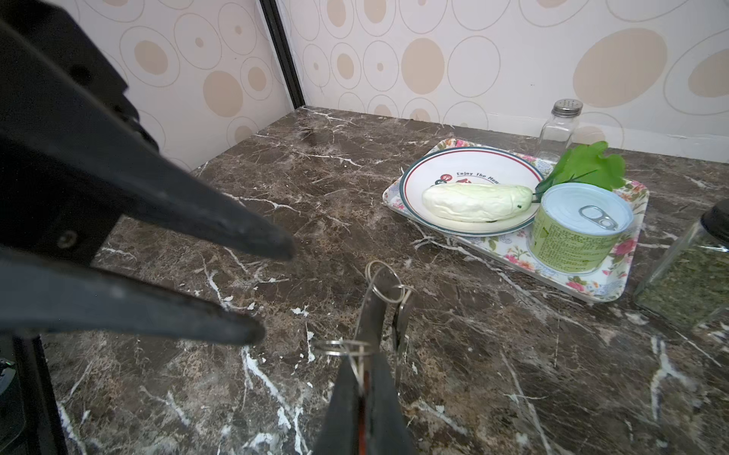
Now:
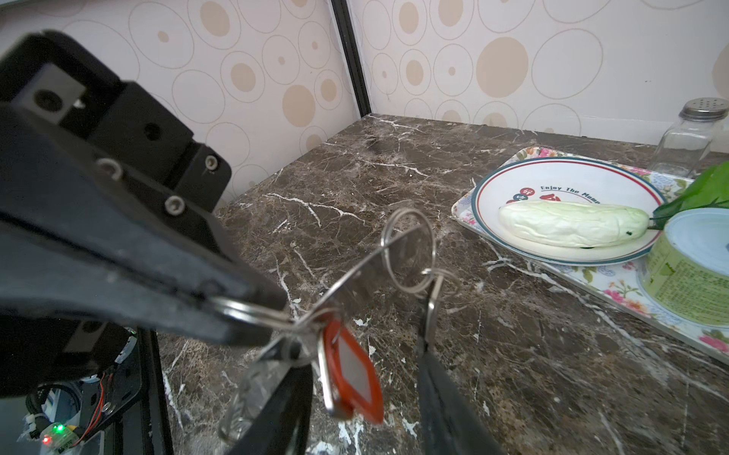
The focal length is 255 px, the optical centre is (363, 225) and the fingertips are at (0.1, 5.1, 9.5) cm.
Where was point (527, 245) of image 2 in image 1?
[446, 223]
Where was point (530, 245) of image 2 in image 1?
[448, 222]
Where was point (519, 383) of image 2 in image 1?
[441, 341]
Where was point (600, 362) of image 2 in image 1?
[502, 313]
